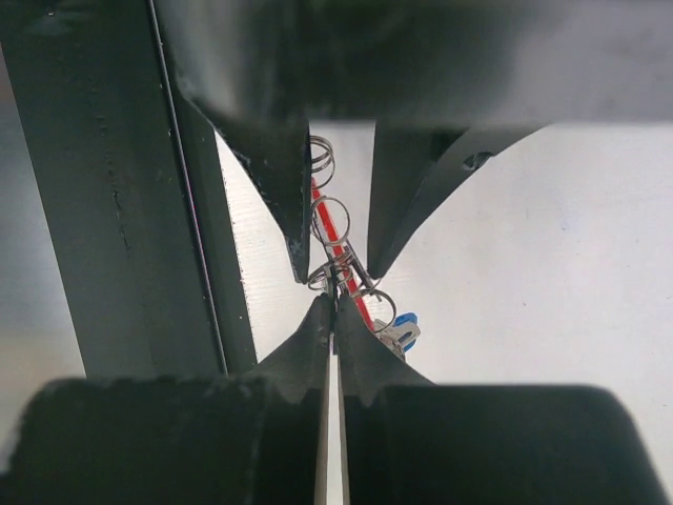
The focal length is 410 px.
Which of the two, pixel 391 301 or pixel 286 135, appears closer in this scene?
pixel 286 135

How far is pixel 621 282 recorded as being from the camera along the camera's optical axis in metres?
0.38

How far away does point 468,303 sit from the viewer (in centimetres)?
38.5

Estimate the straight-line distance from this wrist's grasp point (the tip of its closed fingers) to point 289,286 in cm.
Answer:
23.9

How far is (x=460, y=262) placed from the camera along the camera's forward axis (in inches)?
14.92

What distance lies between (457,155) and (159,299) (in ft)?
1.12

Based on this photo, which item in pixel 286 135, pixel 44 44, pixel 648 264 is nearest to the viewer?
pixel 286 135

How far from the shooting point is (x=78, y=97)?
351mm

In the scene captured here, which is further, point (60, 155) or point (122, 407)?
point (60, 155)

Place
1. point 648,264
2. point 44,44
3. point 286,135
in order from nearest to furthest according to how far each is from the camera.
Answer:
point 286,135 → point 44,44 → point 648,264

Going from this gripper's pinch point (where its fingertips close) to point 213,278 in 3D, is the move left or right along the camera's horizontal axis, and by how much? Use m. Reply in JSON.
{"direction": "left", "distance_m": 0.115}

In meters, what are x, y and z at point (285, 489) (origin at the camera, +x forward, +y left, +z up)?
(0.048, 0.006, -0.027)

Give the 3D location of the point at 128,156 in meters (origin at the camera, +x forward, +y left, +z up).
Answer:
(0.361, 0.185, 0.090)

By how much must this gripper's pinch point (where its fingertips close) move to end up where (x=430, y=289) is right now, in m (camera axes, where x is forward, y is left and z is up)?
(0.234, -0.088, -0.012)

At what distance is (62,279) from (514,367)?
1.434 ft

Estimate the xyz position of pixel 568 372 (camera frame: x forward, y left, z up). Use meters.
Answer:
(0.397, -0.225, -0.112)

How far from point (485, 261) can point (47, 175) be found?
40.3 centimetres

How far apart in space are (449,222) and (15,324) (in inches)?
16.52

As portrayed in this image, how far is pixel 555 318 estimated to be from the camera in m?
0.39

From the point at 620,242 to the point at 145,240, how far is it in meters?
0.44

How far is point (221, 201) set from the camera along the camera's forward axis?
1.221ft

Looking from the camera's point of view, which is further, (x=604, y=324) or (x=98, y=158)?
(x=604, y=324)

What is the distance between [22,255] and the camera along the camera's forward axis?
0.38 metres

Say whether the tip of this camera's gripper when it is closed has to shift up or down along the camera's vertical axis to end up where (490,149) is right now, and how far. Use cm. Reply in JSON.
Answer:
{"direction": "up", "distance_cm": 4.8}

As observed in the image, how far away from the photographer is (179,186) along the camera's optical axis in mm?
367

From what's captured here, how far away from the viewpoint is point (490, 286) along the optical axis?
382 mm

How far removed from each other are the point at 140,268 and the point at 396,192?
0.31 meters
